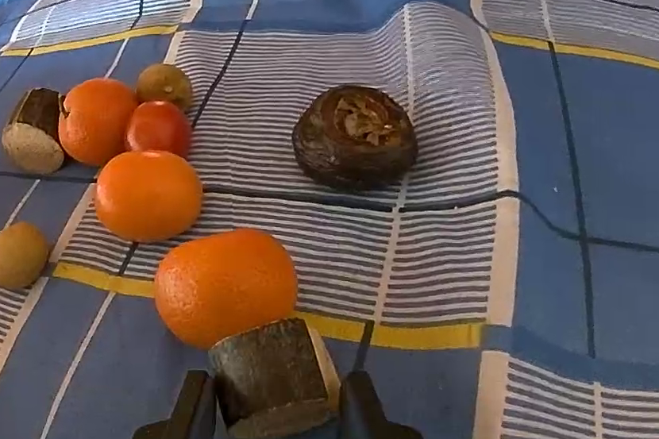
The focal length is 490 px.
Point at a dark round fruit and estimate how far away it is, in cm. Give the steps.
Position in the image: (355, 139)
Endpoints: (293, 148), (411, 125)
Apparent size = √((411 − 293)² + (148 − 125)²) = 120 px
Actual size ≈ 4.2 cm
Distance from the camera = focal length × actual size / apparent size = 490 × 4.2 / 120 = 17.1 cm
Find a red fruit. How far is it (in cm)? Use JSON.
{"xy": [156, 129], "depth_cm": 18.3}
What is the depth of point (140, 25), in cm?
26.6
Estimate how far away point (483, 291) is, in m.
0.127
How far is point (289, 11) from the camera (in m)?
0.237
